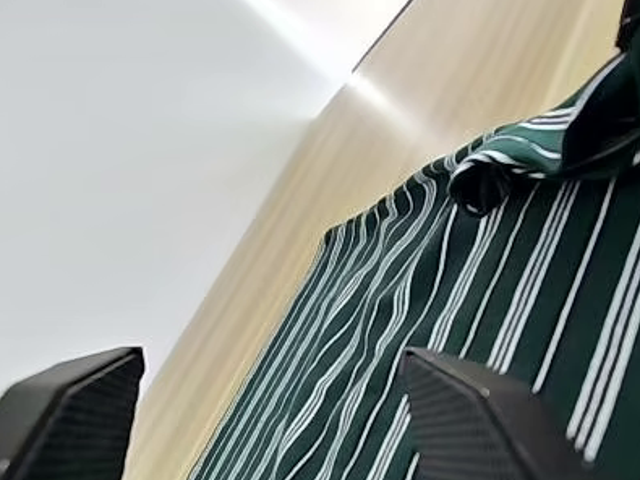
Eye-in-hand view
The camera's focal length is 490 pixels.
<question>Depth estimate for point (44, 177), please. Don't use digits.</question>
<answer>sixty-four centimetres</answer>
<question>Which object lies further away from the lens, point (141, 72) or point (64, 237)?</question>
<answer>point (141, 72)</answer>
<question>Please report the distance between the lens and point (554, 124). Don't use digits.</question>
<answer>twenty centimetres</answer>
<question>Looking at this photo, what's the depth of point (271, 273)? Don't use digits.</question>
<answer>fifty-four centimetres</answer>
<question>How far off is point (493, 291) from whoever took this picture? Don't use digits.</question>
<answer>twenty-one centimetres</answer>
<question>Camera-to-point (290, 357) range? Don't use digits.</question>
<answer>thirty-six centimetres</answer>
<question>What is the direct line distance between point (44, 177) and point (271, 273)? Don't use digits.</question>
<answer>thirty-five centimetres</answer>
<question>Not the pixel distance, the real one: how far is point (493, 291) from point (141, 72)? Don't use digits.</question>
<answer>seventy centimetres</answer>
